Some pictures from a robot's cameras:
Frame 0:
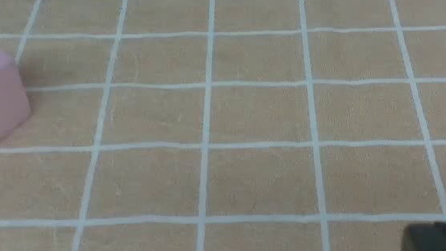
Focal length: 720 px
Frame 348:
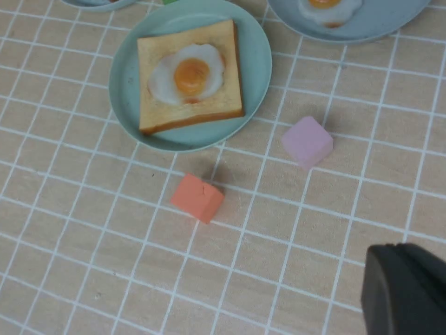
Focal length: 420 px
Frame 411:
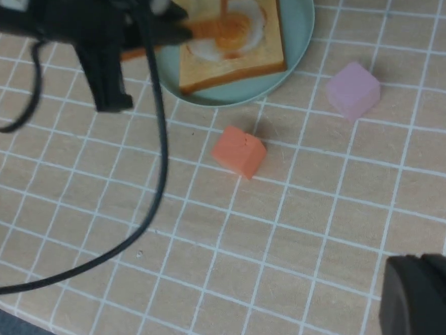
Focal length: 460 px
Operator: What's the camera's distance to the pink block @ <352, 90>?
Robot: 0.415 meters
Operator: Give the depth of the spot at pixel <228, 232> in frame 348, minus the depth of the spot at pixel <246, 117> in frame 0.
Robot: 0.091 meters
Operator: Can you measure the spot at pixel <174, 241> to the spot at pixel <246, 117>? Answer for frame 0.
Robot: 0.073 meters
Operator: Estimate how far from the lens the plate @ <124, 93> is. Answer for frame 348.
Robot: 0.486 meters
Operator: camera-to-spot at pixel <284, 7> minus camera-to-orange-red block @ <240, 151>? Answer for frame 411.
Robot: 0.075 meters
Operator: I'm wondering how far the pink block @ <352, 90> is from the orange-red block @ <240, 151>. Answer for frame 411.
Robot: 0.116 meters
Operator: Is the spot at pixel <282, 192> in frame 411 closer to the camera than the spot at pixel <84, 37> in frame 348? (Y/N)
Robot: Y
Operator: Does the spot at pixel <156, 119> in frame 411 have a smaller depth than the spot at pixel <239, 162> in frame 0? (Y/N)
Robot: N
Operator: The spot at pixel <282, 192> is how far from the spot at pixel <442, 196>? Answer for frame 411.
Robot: 0.139 meters
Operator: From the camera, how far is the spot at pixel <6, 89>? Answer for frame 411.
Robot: 0.590 meters
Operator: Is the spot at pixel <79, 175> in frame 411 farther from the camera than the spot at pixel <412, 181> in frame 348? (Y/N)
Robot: Y
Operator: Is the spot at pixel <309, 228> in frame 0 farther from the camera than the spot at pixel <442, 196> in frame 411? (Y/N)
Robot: N
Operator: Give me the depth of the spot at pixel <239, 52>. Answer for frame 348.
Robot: 0.467 meters
